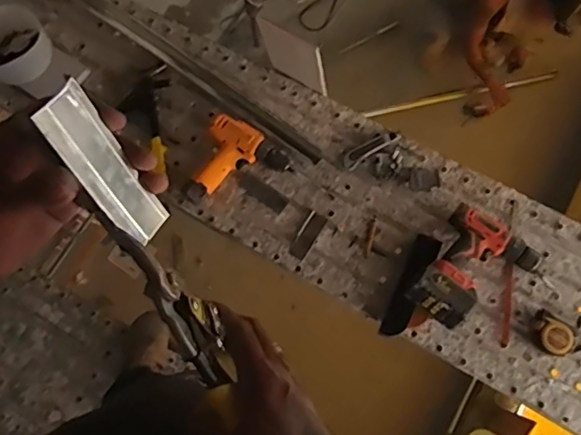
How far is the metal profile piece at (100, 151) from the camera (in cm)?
32.3
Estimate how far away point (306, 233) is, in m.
1.115
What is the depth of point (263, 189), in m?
1.140
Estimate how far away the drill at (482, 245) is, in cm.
104.7
